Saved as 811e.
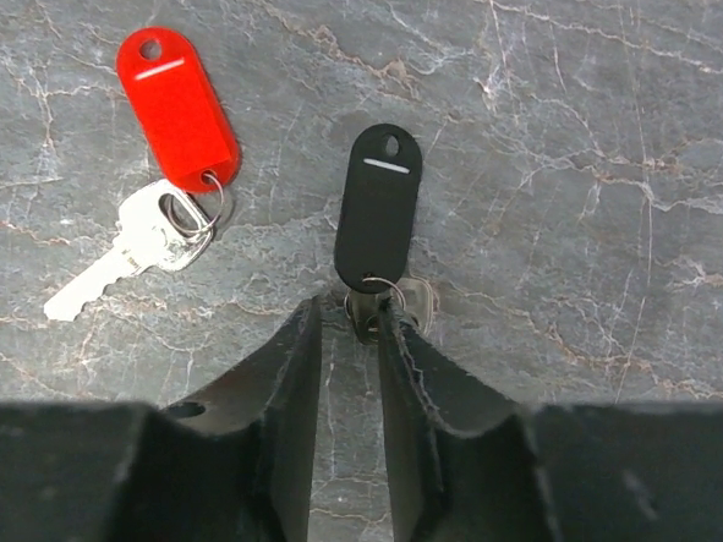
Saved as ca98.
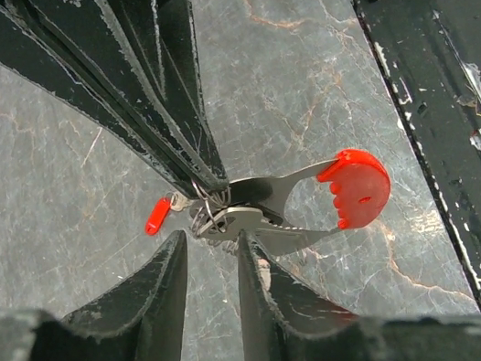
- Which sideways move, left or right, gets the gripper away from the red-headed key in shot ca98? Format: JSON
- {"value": "left"}
